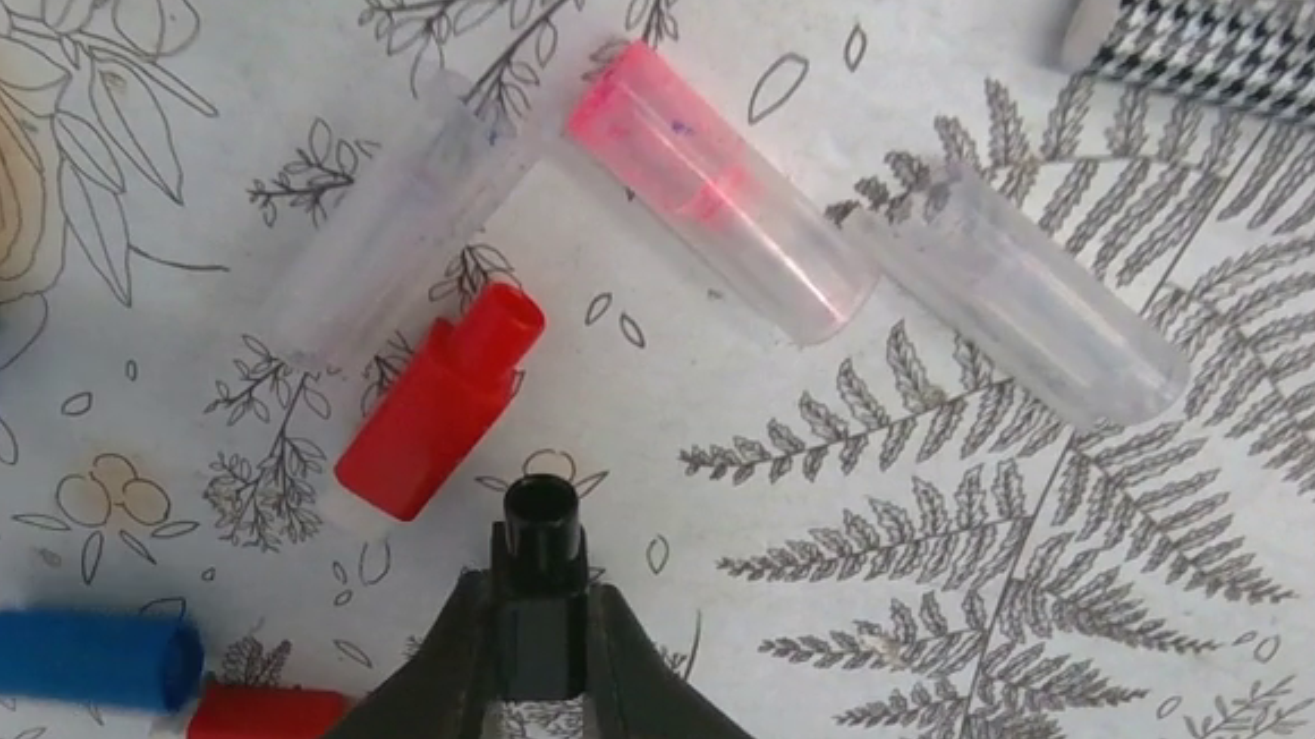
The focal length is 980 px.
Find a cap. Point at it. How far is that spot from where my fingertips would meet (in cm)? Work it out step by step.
Where the fingertips would meet: pixel (550, 596), depth ≈ 14.9 cm
Cap: pixel (656, 134), depth ≈ 10.8 cm
Ahead = object depth - fingertip depth = 10.8 - 14.9 = -4.1 cm
Right of the fingertips ≈ 1.2 cm
Down from the fingertips ≈ -5.6 cm
Straight-line distance = √(ahead² + right² + down²) = √((-4.1)² + 1.2² + (-5.6)²) = 7.0 cm
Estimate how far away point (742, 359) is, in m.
0.13
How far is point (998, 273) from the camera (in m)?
0.12
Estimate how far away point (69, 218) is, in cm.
12.4
